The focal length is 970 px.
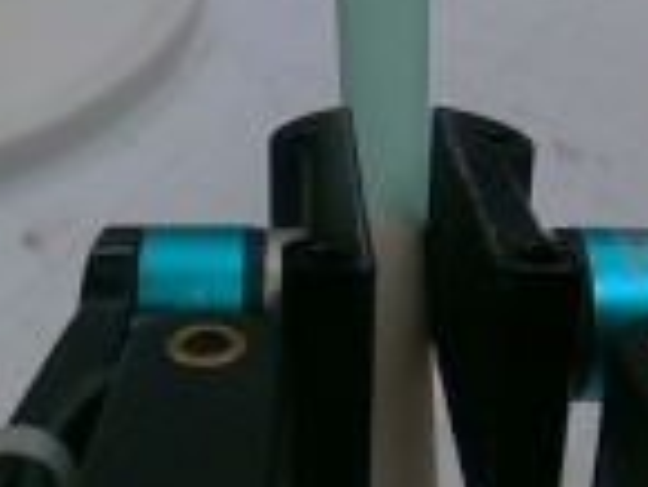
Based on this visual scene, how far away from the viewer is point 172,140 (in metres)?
0.268

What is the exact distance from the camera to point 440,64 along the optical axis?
0.296 meters

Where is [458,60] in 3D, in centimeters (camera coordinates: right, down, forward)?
(4.1, -5.7, 29.8)

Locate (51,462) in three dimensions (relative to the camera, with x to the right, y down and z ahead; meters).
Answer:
(-0.018, 0.014, 0.065)

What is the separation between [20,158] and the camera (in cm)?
25.4

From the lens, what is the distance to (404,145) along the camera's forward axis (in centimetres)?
10.0

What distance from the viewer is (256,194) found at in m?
0.255

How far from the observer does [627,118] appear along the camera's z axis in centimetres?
28.2

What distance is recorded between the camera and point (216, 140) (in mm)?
269

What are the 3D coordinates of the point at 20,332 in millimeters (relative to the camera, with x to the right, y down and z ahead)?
(-69, 20, 222)

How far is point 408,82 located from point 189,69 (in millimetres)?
198

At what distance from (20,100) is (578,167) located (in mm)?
154

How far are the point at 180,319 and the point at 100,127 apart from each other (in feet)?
0.672

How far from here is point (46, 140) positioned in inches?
10.12

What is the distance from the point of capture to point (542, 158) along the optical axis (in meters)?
0.268
